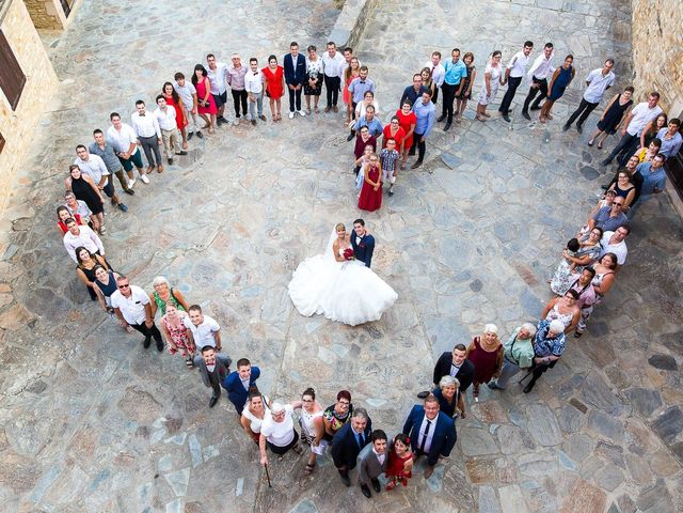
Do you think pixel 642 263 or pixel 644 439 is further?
pixel 642 263

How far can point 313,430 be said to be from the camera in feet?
21.8

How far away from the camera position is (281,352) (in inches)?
333

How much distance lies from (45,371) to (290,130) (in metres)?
6.70

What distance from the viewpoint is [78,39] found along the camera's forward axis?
14477mm

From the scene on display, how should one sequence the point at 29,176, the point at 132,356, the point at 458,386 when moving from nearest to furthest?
the point at 458,386 → the point at 132,356 → the point at 29,176

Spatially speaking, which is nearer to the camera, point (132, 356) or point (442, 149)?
point (132, 356)

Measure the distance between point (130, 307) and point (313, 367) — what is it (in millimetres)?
2732

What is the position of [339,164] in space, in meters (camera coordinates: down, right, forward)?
(-1.89, -0.03, 11.34)

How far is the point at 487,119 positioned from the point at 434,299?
17.0 ft

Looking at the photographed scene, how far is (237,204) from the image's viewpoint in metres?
10.5

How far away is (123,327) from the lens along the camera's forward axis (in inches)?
339

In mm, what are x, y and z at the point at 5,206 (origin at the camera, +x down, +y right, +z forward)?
(-937, -6340, 10484)

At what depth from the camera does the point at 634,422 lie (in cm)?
787

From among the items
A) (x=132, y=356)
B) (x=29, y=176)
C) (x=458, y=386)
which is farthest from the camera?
(x=29, y=176)

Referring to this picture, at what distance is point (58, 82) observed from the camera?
43.1 feet

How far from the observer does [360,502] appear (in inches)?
277

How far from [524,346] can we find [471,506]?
2144 mm

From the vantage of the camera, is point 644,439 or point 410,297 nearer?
point 644,439

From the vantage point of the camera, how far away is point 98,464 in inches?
289

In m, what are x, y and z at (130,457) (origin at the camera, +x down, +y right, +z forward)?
(2.68, -2.81, 7.39)

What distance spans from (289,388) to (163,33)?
1090cm

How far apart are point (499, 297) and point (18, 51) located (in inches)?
434
